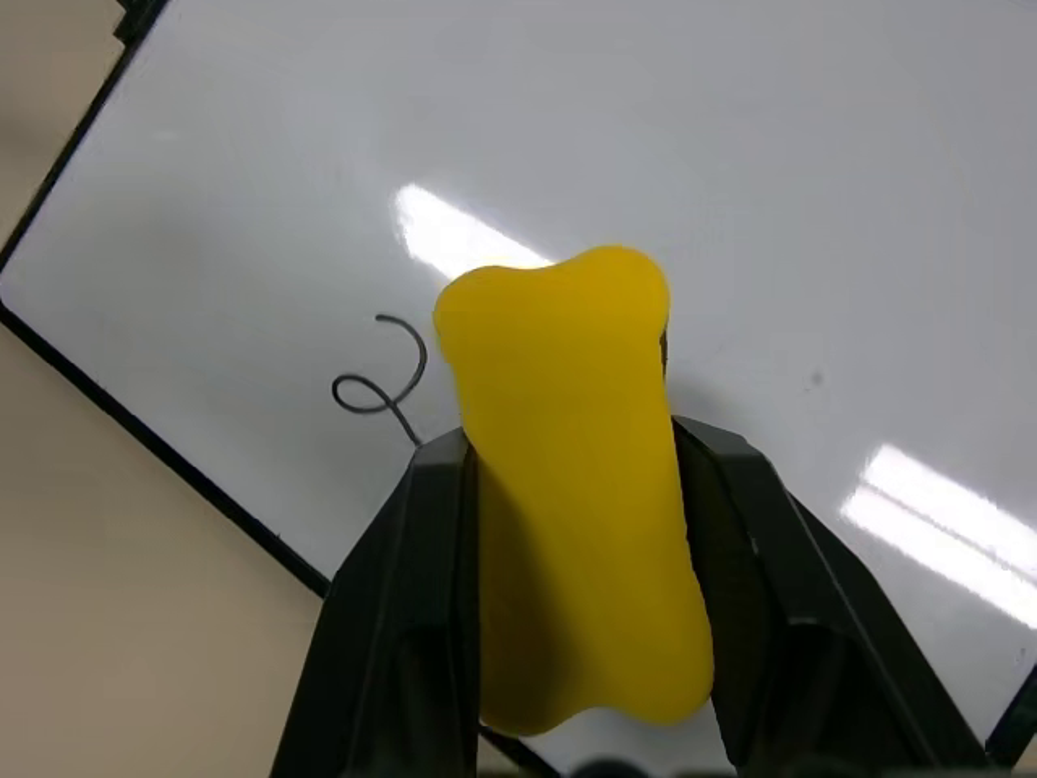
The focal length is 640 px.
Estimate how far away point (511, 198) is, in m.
0.156
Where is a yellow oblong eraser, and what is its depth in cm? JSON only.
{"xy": [592, 608], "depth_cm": 8.2}
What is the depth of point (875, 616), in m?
0.063
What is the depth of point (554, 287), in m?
0.093
